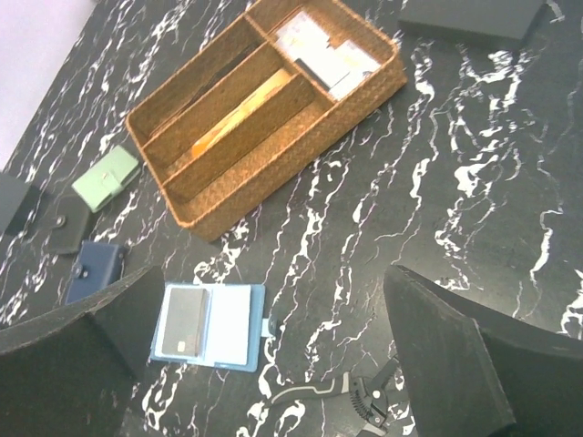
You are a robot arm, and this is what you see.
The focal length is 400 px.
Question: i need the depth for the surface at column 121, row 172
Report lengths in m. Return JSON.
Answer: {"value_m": 0.64}

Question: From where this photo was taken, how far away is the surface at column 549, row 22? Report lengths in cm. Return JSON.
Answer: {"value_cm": 49}

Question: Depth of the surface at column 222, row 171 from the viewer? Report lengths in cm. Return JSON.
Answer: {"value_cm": 58}

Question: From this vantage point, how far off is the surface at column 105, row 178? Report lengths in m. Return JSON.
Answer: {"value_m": 0.64}

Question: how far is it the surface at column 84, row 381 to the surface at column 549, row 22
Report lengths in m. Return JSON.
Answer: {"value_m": 0.61}

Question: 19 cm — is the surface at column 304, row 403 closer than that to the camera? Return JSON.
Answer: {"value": false}

